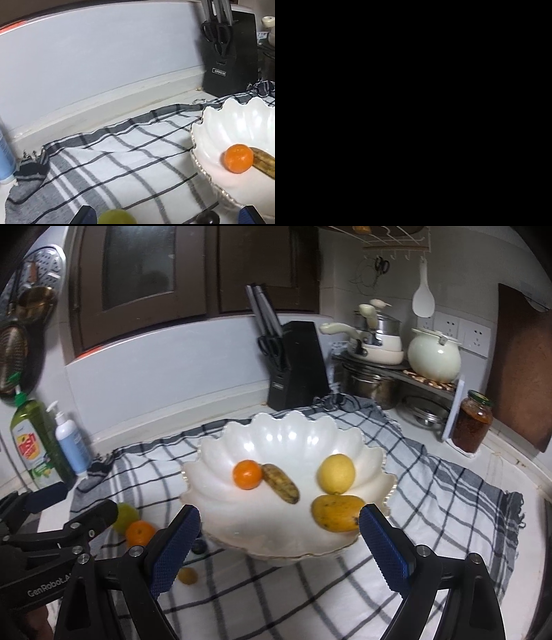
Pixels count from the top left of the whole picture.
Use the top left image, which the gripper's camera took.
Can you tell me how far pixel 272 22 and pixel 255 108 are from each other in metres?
0.240

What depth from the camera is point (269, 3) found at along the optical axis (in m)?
0.594

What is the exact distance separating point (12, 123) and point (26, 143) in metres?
0.051

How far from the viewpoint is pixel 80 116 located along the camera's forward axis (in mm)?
436

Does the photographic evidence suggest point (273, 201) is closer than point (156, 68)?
Yes

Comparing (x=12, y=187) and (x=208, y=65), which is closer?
(x=12, y=187)

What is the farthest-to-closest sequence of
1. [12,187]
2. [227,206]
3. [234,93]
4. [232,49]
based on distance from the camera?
[234,93], [232,49], [12,187], [227,206]

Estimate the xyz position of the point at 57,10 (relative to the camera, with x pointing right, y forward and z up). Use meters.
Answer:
(-0.166, 0.378, 0.213)

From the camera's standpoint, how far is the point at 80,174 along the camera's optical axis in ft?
1.099

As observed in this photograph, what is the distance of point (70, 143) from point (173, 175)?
0.213m

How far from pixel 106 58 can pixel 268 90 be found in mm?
437

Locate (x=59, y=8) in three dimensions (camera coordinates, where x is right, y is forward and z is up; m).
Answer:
(-0.164, 0.377, 0.218)

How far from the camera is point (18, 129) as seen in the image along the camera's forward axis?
0.383 meters

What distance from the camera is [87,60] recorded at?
0.415 meters

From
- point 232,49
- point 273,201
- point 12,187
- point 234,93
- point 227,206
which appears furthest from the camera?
point 234,93

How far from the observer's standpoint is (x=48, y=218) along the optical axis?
25.7cm

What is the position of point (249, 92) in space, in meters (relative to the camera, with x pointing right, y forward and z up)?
(0.304, 0.527, 0.066)

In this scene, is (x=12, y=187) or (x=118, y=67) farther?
(x=118, y=67)

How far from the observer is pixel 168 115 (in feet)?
1.495

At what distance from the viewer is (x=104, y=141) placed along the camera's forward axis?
39.9cm

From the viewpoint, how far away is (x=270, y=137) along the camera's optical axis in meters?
0.346

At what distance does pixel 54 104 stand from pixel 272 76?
0.615 meters

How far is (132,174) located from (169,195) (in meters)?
0.072
